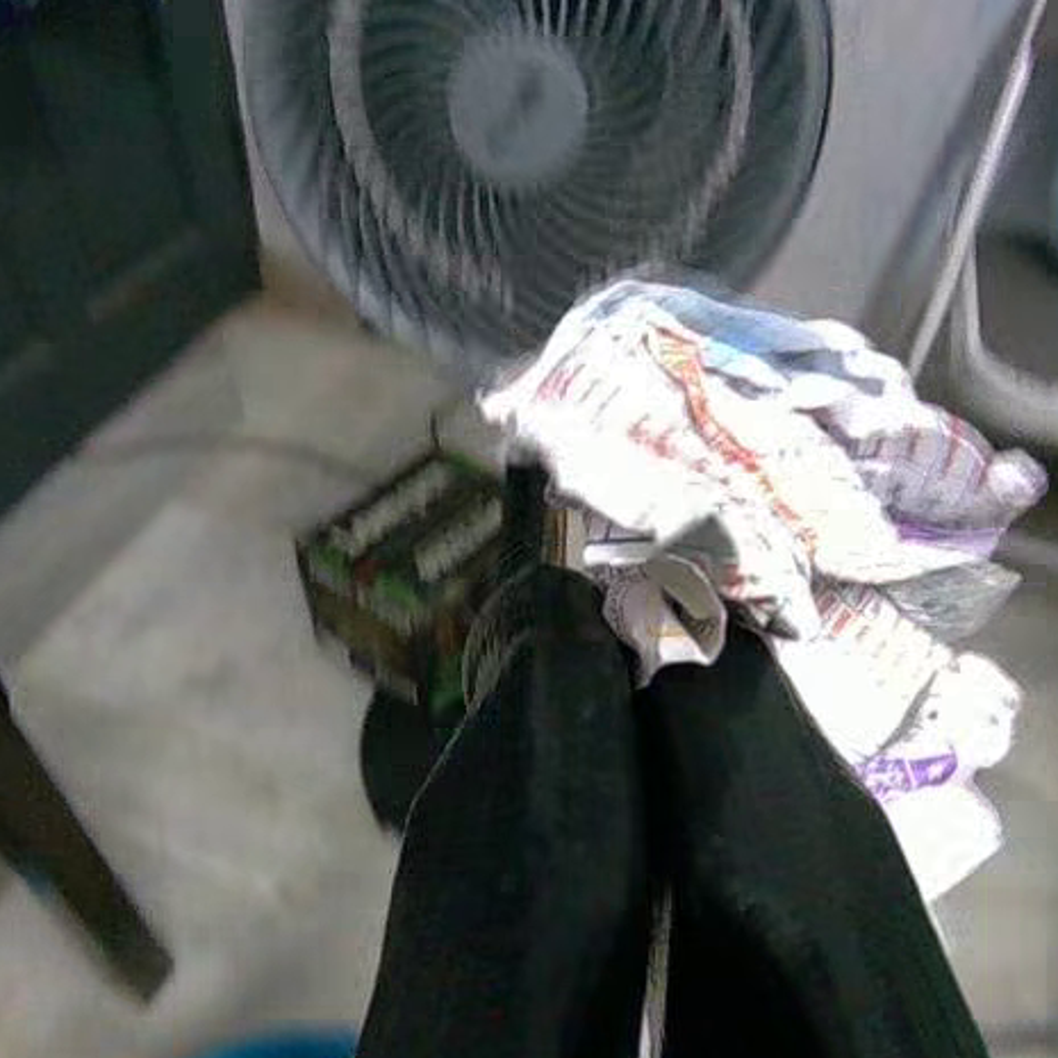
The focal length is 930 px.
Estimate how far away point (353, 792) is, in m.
0.896
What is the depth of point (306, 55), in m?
0.403
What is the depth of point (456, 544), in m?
0.916
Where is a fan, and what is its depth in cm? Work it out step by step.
Location: (478, 158)
Endpoints: (276, 189), (806, 189)
Size in pixels = 806 - 276 = 530 px
Real size: about 24.2 cm
Depth = focal length * real size / size in pixels = 930 * 24.2 / 530 = 42.5 cm
